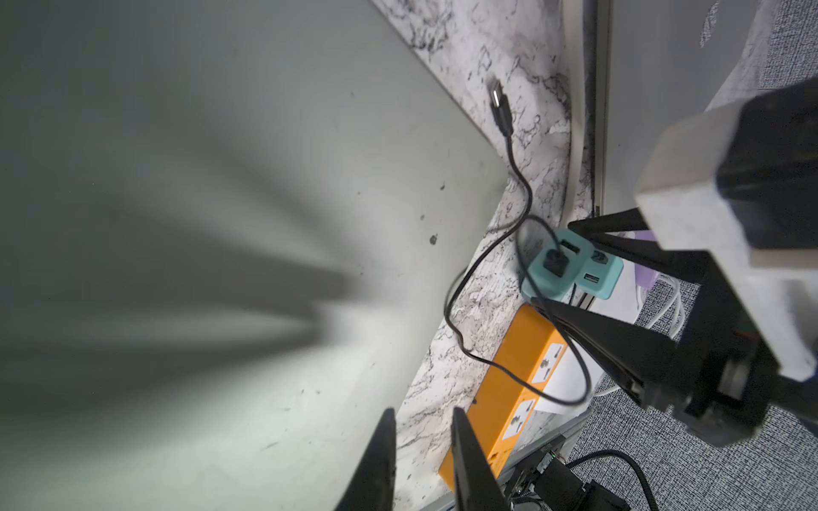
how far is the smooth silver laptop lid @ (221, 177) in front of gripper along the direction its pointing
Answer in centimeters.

0.7 cm

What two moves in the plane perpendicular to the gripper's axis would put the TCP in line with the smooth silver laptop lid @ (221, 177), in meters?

left 0.047 m and up 0.074 m

